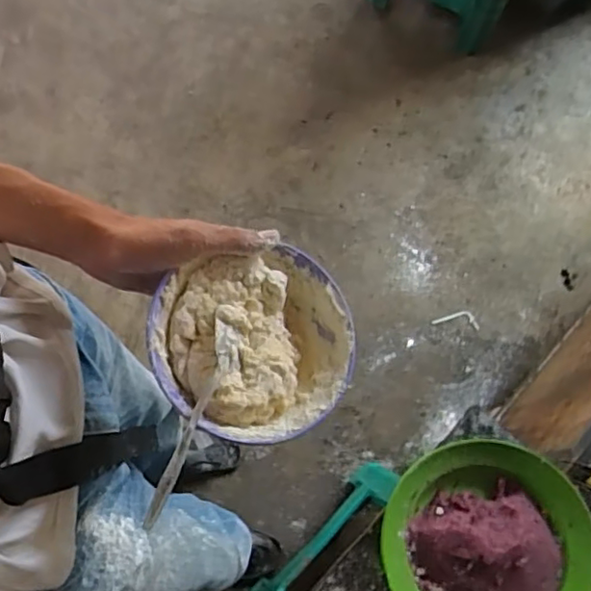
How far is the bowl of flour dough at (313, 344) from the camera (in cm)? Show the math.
Edge pixels: (146, 343), (356, 343)
Physical size across the line of sight ≈ 15.3 cm
Size in the image = 356 − 146 = 210 px
Focal length ≈ 610 px
Distance from the camera = focal length × physical size ÷ size in the image = 610 × 15.3 ÷ 210 = 44.4 cm
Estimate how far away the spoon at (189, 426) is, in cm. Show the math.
Edge pixels: (223, 321), (148, 530)
Physical size across the line of sight ≈ 14.6 cm
Size in the image = √((223 − 148)² + (530 − 321)²) = 222 px
Distance from the camera = focal length × physical size ÷ size in the image = 610 × 14.6 ÷ 222 = 40.1 cm
